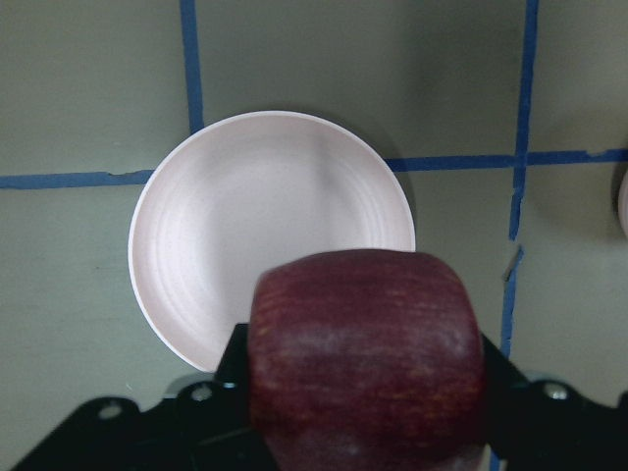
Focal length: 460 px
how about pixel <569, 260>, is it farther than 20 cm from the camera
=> yep
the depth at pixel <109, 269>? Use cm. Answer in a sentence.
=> The estimated depth of pixel <109, 269> from the camera is 33.3 cm.
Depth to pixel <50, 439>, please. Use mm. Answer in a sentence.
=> Relative to the camera, pixel <50, 439> sits at a depth of 90 mm.
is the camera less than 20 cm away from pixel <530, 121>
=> nope
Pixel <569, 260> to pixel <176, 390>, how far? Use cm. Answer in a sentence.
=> The 3D distance between pixel <569, 260> and pixel <176, 390> comes to 33.2 cm.
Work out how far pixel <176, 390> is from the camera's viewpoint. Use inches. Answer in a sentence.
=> Measured from the camera, pixel <176, 390> is 14.1 in away.
